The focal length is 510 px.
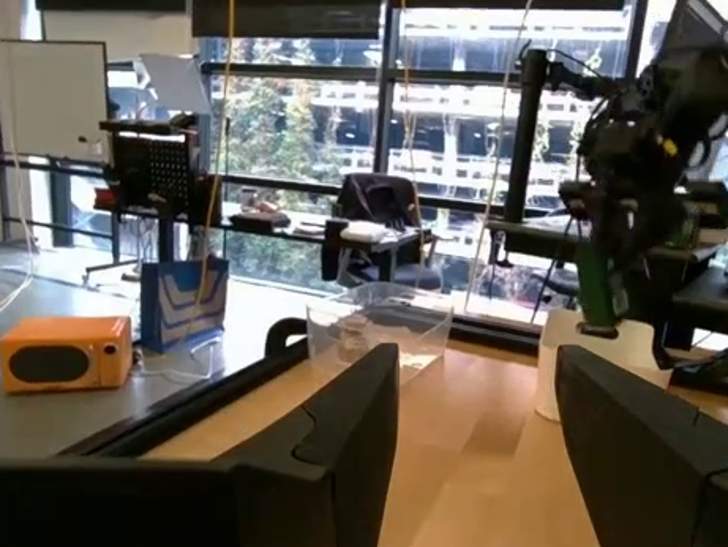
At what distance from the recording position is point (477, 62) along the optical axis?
3.161 metres

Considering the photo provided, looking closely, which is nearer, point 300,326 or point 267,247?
point 300,326

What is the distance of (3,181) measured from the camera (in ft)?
15.413

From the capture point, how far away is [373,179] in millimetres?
3363

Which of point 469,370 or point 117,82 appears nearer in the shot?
point 469,370

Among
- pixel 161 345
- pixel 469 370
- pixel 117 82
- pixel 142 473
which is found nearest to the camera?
pixel 142 473

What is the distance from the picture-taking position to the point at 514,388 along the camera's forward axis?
0.622m

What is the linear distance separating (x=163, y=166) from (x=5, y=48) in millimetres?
2201

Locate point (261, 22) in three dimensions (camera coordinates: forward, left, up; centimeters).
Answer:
(369.4, 71.4, 176.3)

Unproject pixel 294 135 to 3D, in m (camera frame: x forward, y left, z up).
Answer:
(3.724, 0.486, 0.985)

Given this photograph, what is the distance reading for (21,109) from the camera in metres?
3.817

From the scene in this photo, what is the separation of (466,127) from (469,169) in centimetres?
27.1

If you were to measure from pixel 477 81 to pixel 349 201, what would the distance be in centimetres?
111.2

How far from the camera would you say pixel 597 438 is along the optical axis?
0.263ft

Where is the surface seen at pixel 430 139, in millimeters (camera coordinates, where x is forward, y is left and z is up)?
(3349, -441, 878)

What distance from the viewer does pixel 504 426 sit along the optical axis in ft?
1.731

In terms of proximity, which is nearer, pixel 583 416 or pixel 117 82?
pixel 583 416

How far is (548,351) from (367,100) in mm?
3207

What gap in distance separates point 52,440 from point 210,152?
2306 mm

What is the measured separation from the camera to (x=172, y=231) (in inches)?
114.32

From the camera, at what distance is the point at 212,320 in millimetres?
3198

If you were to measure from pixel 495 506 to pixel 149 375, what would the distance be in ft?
8.473

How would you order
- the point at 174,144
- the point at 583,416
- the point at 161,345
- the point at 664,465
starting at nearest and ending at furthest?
the point at 664,465 < the point at 583,416 < the point at 174,144 < the point at 161,345
